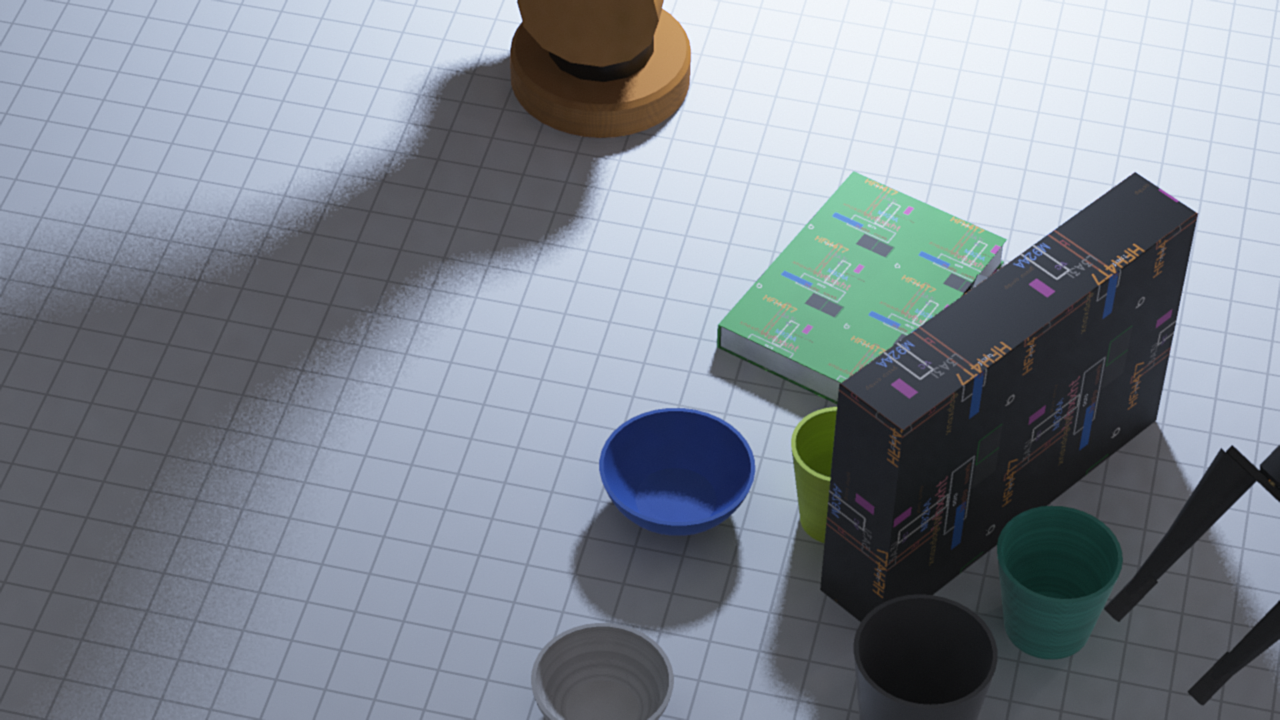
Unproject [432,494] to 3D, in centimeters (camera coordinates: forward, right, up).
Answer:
(220.7, -14.4, -9.3)

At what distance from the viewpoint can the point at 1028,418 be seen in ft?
6.901

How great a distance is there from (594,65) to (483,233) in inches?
6.13

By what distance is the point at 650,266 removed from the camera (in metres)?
2.363

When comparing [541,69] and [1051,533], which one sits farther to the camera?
[541,69]

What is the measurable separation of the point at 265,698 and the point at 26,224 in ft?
1.602

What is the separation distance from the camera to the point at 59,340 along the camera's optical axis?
2.302m

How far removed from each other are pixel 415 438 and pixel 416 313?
0.401 feet

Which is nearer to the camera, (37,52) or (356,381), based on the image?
(356,381)

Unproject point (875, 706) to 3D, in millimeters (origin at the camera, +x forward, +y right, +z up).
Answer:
(1974, 146, -215)

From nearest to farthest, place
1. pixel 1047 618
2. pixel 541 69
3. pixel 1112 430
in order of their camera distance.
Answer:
pixel 1047 618 < pixel 1112 430 < pixel 541 69

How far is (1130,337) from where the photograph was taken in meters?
2.150

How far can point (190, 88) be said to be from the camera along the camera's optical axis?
2.489m

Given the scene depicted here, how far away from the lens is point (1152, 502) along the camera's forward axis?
87.15 inches

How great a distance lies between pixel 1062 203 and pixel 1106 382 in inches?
11.30

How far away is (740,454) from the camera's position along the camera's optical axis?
2.198 meters

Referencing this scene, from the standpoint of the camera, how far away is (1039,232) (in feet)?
7.858
